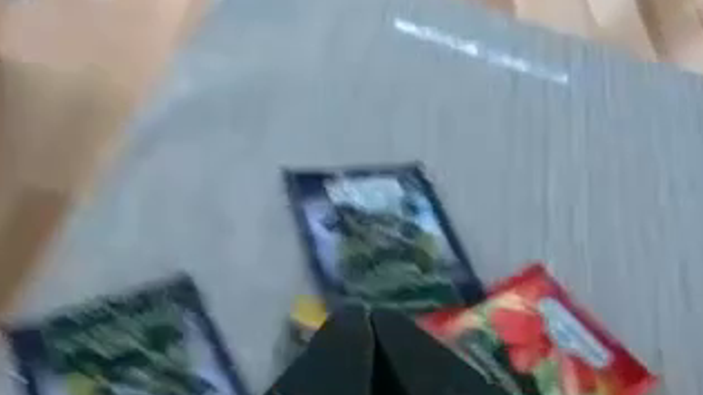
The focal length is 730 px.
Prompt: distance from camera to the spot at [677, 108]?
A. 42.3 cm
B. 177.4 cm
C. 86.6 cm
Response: A. 42.3 cm

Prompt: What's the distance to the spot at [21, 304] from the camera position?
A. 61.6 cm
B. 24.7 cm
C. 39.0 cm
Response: B. 24.7 cm

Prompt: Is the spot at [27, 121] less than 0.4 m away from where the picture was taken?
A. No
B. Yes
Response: B. Yes

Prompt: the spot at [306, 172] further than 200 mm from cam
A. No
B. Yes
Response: B. Yes

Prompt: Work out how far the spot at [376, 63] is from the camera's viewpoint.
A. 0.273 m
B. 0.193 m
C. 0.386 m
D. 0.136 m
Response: C. 0.386 m

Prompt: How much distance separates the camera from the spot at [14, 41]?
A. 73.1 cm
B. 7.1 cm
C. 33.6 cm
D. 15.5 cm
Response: C. 33.6 cm

